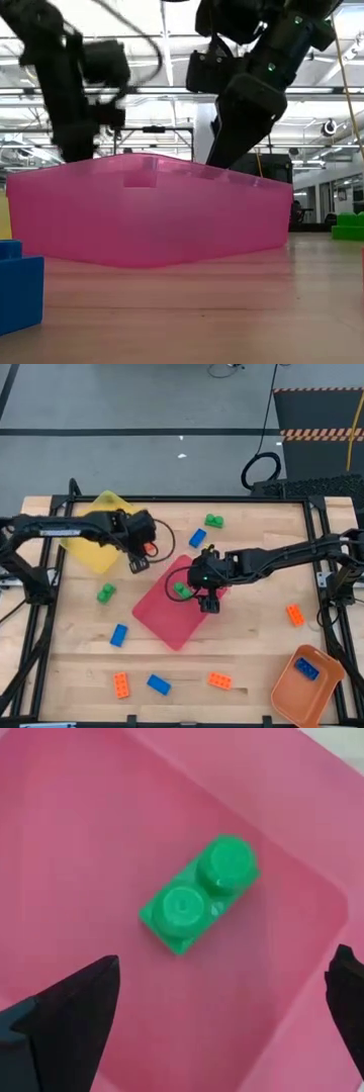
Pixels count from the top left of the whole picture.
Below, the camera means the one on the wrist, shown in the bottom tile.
range to the green brick at (199, 895) from gripper tips = 49 millimeters
